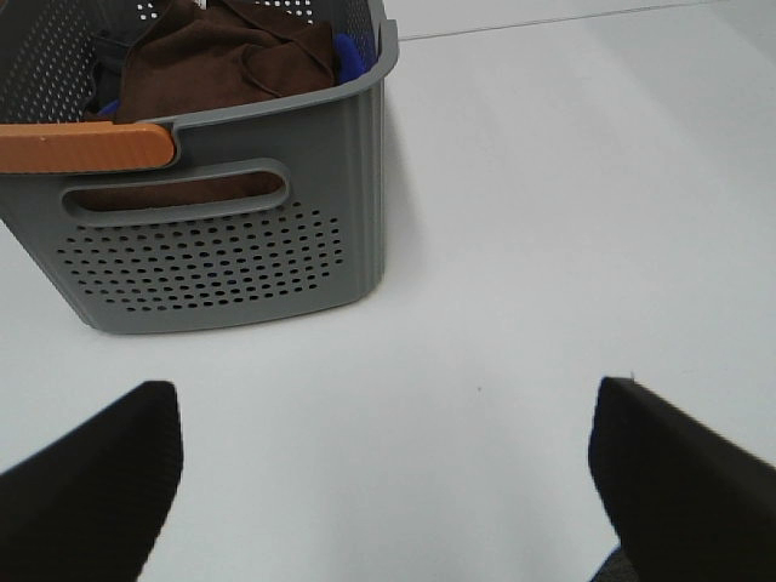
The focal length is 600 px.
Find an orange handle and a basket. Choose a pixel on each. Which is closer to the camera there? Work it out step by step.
Orange handle: pixel (85, 148), depth: about 28.6 cm
Basket: pixel (218, 261), depth: about 37.6 cm
Depths: 28.6 < 37.6
Closer to the camera: orange handle
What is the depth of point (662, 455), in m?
0.096
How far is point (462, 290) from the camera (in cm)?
45.7
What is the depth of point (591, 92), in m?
0.621
